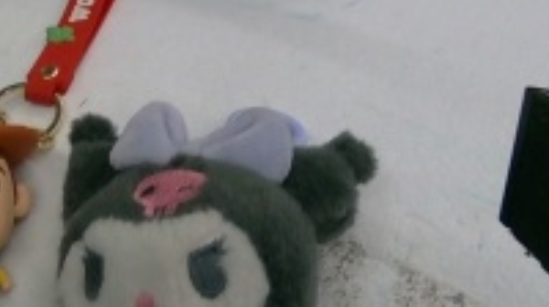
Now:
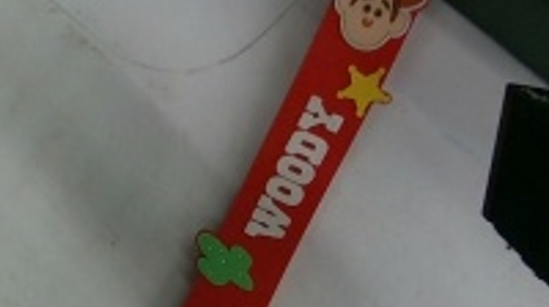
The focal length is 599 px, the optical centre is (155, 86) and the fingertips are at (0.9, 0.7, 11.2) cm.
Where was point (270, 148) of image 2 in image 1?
out of view
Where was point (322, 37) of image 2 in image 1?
out of view
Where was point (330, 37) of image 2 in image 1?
out of view
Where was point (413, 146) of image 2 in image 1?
out of view
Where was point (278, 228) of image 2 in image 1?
[85, 15]
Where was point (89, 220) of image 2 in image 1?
out of view
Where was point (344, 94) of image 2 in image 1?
out of view
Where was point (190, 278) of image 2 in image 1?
[44, 45]
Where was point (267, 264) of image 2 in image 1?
[81, 30]
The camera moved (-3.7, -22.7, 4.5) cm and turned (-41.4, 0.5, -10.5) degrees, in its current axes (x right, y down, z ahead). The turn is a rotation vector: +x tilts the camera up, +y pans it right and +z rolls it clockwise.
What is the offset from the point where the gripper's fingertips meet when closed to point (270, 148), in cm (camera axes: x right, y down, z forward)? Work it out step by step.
Match in image 1: out of view, so can't triangulate
Estimated depth ≈ 12.5 cm
Right of the camera = (x − centre x) × depth / focal length = (270 − 155) × 12.5 / 599 = 2.4 cm
Down from the camera = (y − centre y) × depth / focal length = (148 − 86) × 12.5 / 599 = 1.3 cm
Offset = (right, down, depth) − fingertips = (2.4, 1.3, 12.5) − (0.9, 0.7, 11.2) = (1.5, 0.6, 1.3) cm
Would the fingertips close on that exact spot? maybe
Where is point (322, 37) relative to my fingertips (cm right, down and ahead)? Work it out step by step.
Match in image 1: out of view, so can't triangulate
Estimated depth ≈ 12.3 cm
Right of the camera = (x − centre x) × depth / focal length = (322 − 155) × 12.3 / 599 = 3.4 cm
Down from the camera = (y − centre y) × depth / focal length = (37 − 86) × 12.3 / 599 = -1.0 cm
Offset = (right, down, depth) − fingertips = (3.4, -1.0, 12.3) − (0.9, 0.7, 11.2) = (2.5, -1.7, 1.1) cm
Would the fingertips close on that exact spot? no
